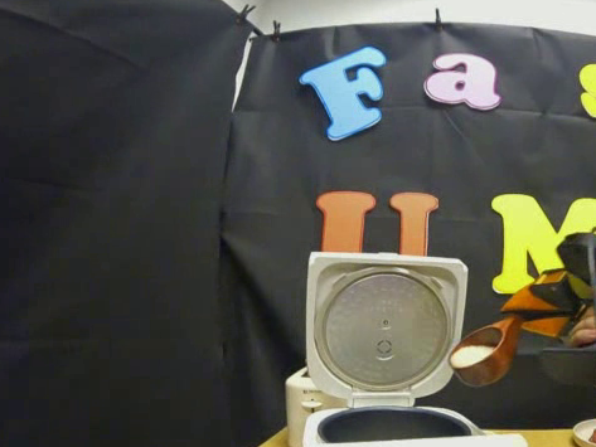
Estimate the true distance between point (427, 294) and point (143, 283).
1: 67.2 centimetres 2: 20.4 centimetres 3: 37.0 centimetres
1
Tell which is farther away: point (352, 349) or point (143, 283).
1: point (143, 283) 2: point (352, 349)
1
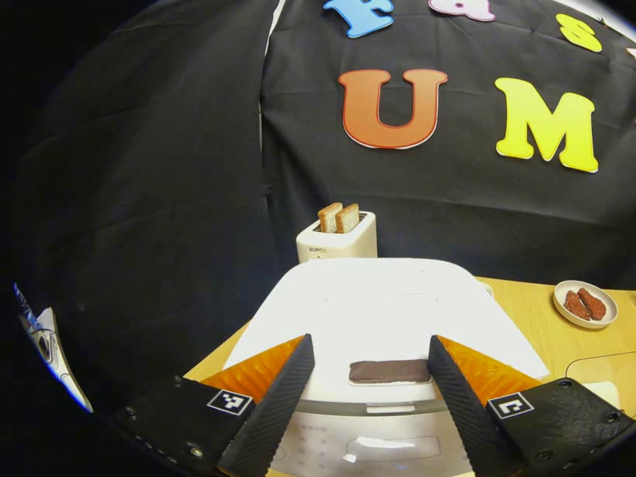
Estimate the true distance between point (331, 68) and point (584, 224).
1: 66.0 centimetres 2: 145.3 centimetres 3: 97.9 centimetres 4: 44.5 centimetres
3
Tell which is farther away: point (406, 146) or point (253, 190).
1: point (253, 190) 2: point (406, 146)
1
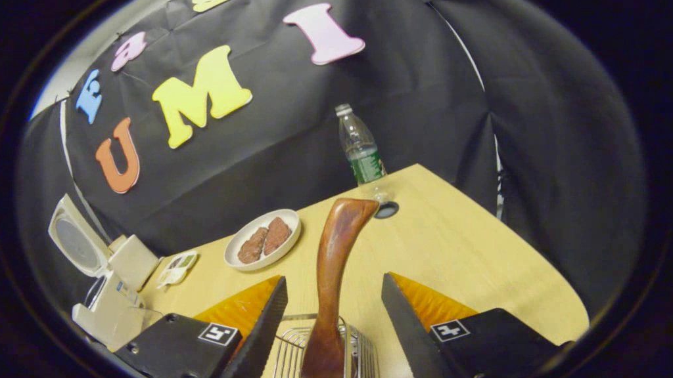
Estimate the true distance between point (434, 159) and point (478, 92).
1: 34.8 centimetres 2: 6.4 centimetres 3: 11.3 centimetres 4: 19.8 centimetres
1
Tell which is farther away: point (195, 86) or point (151, 230).
1: point (151, 230) 2: point (195, 86)
1
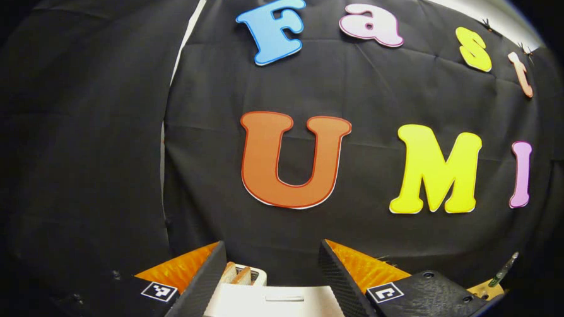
Estimate the true distance between point (195, 104) and point (238, 200).
1: 38.4 centimetres 2: 60.8 centimetres 3: 96.3 centimetres
1
